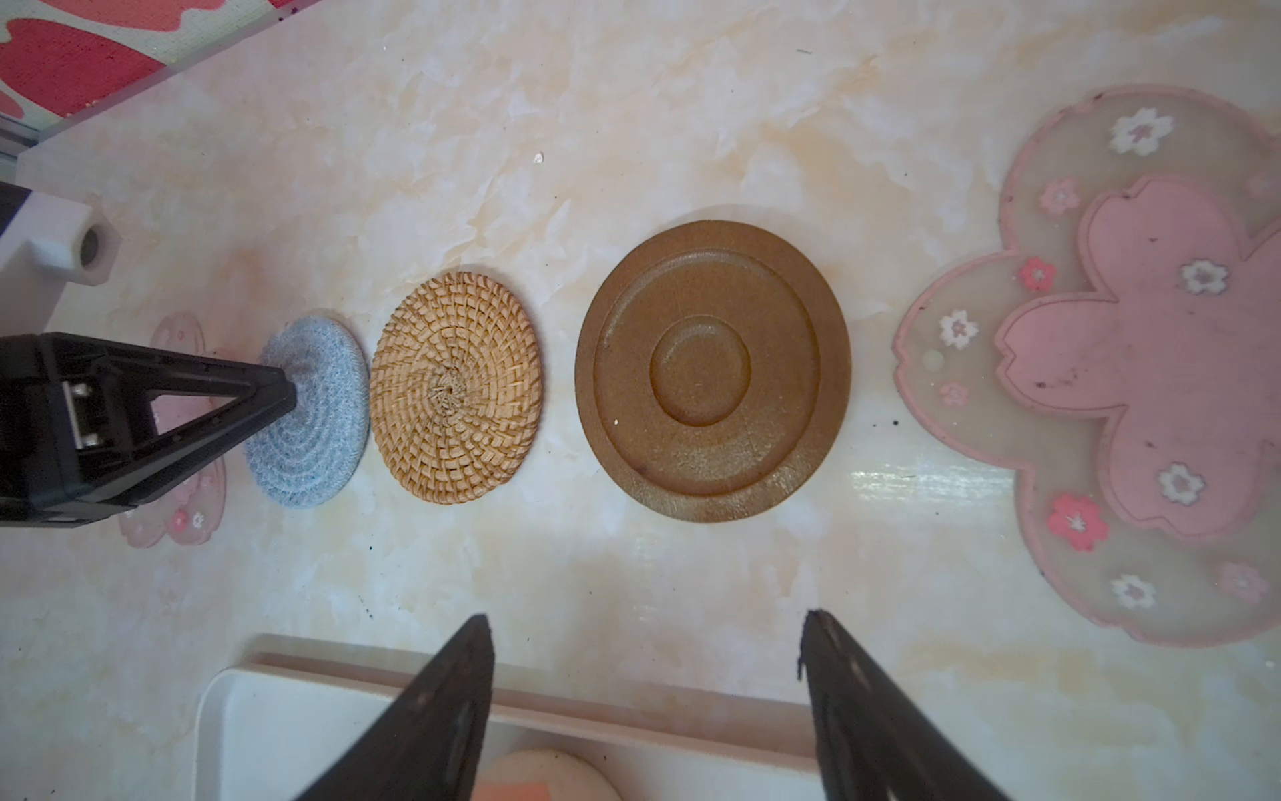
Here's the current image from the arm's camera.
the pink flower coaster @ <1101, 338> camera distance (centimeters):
13.9
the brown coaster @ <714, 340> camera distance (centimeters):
17.5
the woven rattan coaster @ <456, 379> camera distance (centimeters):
22.2
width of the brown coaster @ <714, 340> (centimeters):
10.6
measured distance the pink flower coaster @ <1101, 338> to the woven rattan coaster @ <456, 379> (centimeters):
24.9
